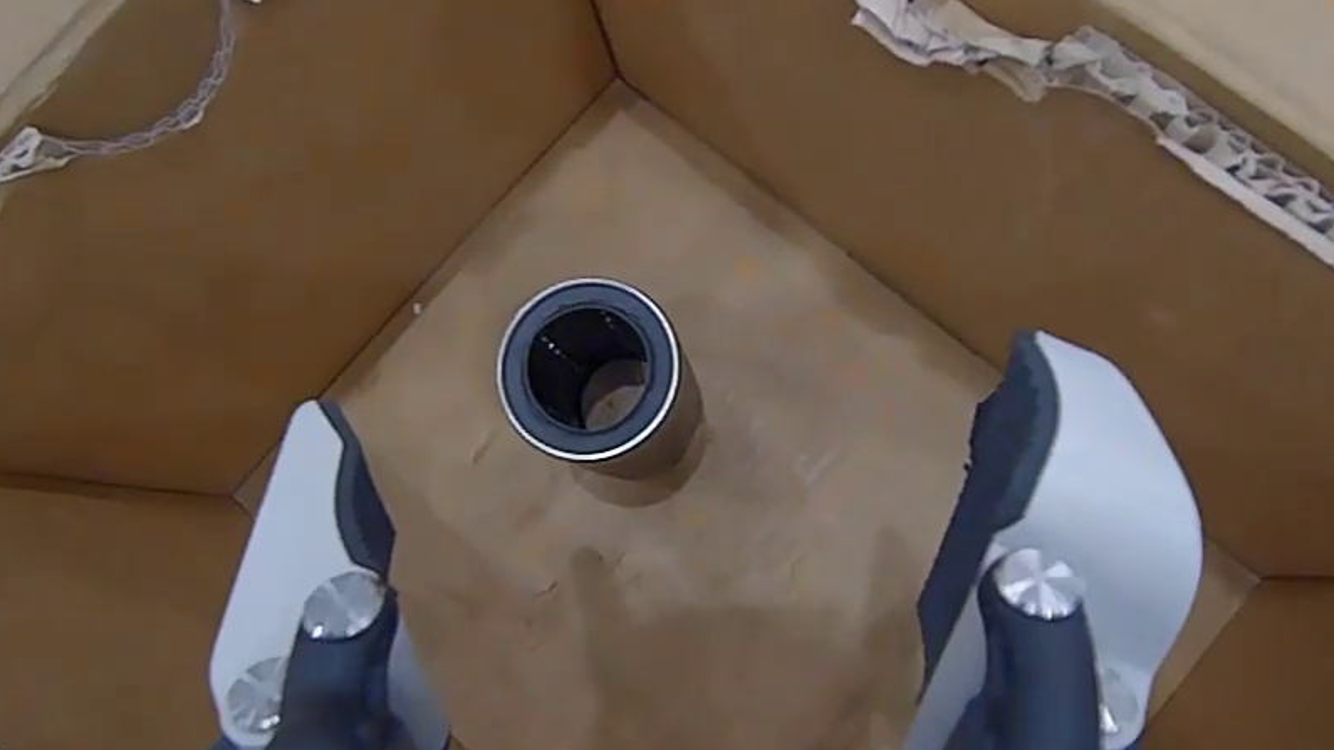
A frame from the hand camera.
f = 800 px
the cylinder est. width:
0.054 m.
lens-to-cylinder distance:
0.270 m.
